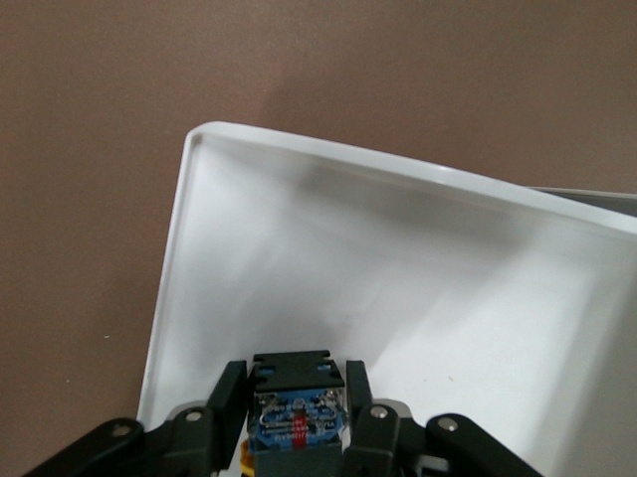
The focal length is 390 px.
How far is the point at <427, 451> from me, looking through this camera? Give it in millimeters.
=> around 105 millimeters
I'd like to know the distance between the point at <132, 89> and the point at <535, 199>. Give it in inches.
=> around 7.8 inches
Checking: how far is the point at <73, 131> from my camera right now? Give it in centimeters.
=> around 20.1 centimeters
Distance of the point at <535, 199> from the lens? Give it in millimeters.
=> around 103 millimeters
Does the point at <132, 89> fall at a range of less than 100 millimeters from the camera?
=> no
